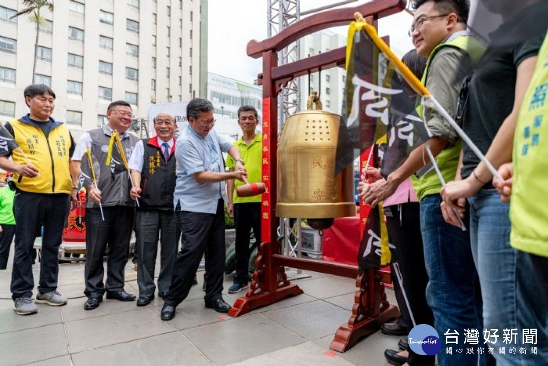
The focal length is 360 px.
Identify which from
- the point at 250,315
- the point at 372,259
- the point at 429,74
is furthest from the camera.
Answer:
the point at 250,315

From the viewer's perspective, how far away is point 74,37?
2530 centimetres

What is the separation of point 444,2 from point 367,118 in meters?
0.61

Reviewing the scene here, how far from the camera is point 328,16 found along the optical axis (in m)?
2.93

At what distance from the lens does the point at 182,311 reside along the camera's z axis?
322 cm

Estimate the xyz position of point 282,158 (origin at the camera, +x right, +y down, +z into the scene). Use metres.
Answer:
(0.07, -0.18, 2.68)

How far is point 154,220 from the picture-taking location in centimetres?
361

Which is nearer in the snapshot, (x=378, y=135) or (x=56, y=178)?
(x=378, y=135)

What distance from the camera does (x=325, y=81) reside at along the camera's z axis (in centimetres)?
3916

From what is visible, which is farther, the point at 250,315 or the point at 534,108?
the point at 250,315

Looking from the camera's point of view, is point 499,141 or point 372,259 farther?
point 372,259

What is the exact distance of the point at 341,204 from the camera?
250cm

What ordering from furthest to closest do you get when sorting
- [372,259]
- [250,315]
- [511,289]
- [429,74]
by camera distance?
[250,315]
[372,259]
[429,74]
[511,289]

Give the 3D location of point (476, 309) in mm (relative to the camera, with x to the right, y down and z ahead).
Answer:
(898, 559, 1612)

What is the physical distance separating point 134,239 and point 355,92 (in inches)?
235

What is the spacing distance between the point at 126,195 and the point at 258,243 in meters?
1.52

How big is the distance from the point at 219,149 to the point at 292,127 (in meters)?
1.02

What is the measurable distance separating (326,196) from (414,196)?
25.4 inches

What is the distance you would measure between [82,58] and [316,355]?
93.5ft

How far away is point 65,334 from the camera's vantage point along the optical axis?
272cm

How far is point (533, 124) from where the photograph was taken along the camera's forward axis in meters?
0.77

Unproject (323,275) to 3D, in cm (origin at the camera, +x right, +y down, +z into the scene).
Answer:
(64, 120, 473)

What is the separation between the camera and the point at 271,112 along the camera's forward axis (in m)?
3.43
